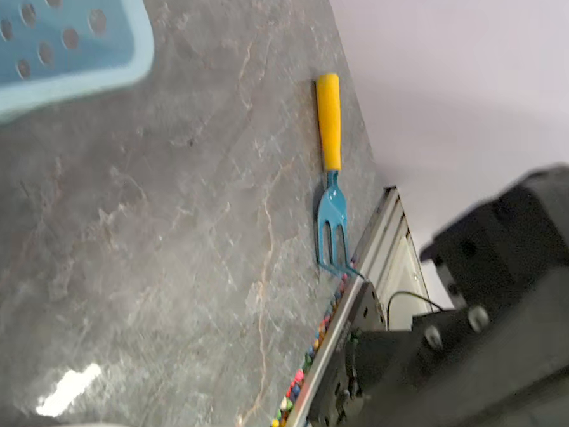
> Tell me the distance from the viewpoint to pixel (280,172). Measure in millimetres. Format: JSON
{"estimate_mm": 393}
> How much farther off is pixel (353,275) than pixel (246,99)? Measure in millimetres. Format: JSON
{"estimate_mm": 130}
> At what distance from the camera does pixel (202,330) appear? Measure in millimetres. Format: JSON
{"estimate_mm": 275}
